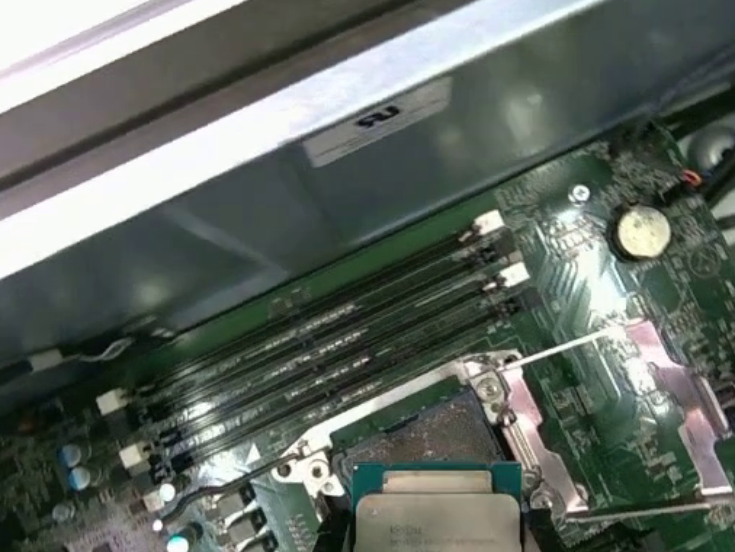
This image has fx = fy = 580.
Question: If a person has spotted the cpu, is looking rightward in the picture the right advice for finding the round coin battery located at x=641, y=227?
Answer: yes

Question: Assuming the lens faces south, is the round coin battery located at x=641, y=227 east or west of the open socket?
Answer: west

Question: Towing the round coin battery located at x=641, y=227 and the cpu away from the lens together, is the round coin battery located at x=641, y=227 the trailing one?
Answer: no

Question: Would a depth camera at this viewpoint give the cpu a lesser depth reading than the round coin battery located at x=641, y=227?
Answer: yes

